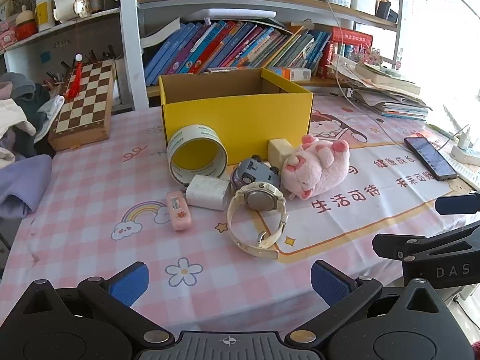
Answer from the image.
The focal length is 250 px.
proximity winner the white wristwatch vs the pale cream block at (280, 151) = white wristwatch
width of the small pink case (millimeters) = 25
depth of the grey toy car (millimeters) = 317
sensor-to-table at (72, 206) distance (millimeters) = 335
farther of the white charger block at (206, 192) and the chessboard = chessboard
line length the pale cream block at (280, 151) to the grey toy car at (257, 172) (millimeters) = 79
